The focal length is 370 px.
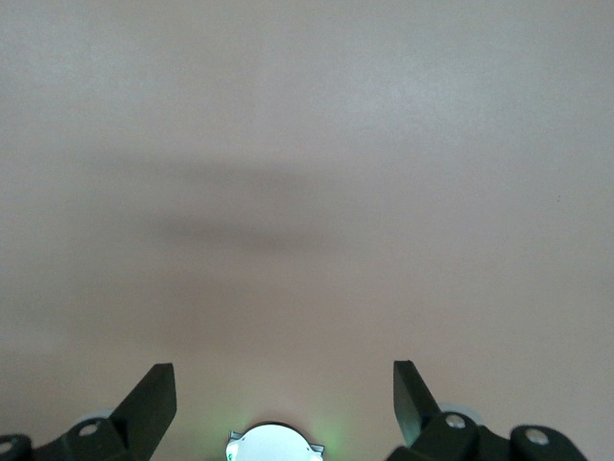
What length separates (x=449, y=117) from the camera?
535 mm

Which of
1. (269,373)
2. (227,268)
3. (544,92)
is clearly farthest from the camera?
(269,373)

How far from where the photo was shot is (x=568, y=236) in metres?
0.57

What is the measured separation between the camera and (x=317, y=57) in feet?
1.73

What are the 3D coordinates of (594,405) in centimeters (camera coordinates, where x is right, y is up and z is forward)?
(50.0, -30.5, 64.7)

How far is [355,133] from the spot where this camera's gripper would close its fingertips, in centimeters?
44.7

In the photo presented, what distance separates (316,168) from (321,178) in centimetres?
1.7

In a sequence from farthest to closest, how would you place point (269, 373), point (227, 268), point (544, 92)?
1. point (269, 373)
2. point (227, 268)
3. point (544, 92)

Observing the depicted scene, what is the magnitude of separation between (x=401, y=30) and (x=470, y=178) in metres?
0.23

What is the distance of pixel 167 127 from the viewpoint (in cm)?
57.0

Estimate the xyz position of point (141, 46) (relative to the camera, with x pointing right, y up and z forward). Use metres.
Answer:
(-0.247, 0.272, 0.541)

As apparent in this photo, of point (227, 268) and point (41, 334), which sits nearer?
point (227, 268)

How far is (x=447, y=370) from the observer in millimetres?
650

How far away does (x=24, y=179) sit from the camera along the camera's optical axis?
24.07 inches

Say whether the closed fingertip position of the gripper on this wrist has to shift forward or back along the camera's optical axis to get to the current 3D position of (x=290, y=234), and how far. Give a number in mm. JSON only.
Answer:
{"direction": "forward", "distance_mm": 440}

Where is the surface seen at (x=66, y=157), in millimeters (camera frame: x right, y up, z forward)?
(-393, 121, 595)

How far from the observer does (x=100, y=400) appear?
28.71 inches

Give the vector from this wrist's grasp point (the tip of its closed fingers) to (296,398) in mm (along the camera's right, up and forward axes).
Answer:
(-13, -251, 528)

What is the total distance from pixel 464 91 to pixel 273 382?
0.58 metres

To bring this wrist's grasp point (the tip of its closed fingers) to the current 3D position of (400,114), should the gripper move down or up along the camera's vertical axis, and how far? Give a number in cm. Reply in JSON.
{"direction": "up", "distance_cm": 23.0}

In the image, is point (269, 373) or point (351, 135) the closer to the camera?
point (351, 135)

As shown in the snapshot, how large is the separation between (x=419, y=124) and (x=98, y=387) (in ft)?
2.48

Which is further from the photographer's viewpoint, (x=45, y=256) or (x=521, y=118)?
(x=45, y=256)

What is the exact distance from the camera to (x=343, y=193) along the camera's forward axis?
0.58 metres

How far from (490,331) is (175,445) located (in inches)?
25.50

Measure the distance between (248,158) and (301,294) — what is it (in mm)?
240

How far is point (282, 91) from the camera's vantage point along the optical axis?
54.3 cm
